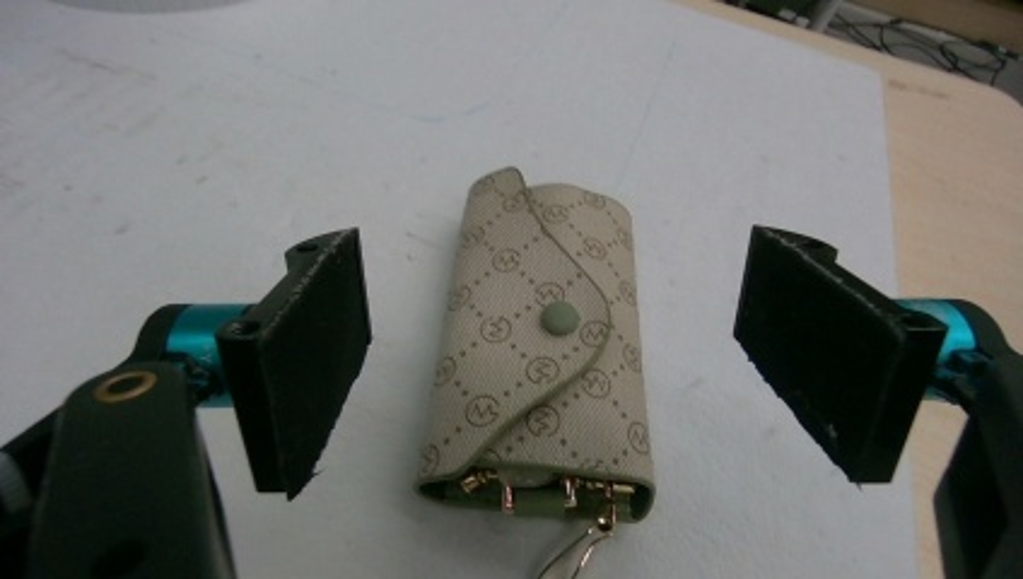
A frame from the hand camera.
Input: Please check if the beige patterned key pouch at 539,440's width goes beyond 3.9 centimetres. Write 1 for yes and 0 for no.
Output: 1
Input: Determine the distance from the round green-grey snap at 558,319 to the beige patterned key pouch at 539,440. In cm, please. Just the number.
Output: 3.2
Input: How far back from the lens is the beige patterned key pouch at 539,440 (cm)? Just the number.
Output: 13.0
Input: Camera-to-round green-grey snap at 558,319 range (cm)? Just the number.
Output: 14.1
